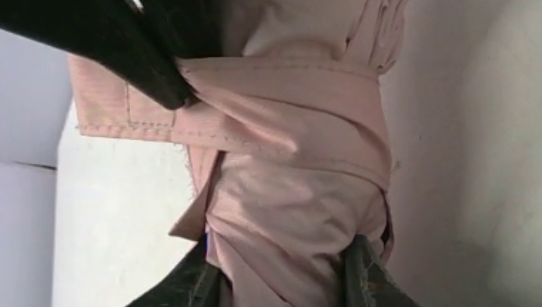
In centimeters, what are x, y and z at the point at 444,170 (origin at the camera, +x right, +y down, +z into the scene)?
(4.4, 0.4, 15.4)

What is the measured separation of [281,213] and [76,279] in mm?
544

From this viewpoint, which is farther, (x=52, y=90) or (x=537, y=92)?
(x=52, y=90)

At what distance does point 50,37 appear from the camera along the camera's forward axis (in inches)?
3.93

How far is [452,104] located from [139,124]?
0.254ft

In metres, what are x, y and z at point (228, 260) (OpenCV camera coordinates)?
(-0.008, 0.021, 0.119)

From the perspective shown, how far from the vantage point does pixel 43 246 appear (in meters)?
0.86

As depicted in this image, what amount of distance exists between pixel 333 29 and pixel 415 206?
5.9 cm

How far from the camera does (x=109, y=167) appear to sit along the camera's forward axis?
0.56 metres

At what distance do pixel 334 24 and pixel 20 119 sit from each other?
853mm

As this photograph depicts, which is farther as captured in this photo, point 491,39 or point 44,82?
point 44,82

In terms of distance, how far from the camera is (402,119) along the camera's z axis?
0.17 m

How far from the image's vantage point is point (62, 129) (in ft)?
3.03

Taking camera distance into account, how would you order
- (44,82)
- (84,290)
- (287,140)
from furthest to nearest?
(44,82)
(84,290)
(287,140)

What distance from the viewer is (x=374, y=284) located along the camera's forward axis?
10.4cm

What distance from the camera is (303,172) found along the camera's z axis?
125 millimetres

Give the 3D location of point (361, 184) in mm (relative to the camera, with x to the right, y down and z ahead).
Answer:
(19, 7, 129)

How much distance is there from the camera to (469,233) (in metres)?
0.14

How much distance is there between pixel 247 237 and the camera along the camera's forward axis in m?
0.12

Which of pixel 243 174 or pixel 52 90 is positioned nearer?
pixel 243 174

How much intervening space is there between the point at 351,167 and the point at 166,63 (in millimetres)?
42

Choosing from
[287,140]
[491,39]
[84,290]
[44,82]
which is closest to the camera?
[287,140]

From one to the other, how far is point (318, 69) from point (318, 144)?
0.050 feet
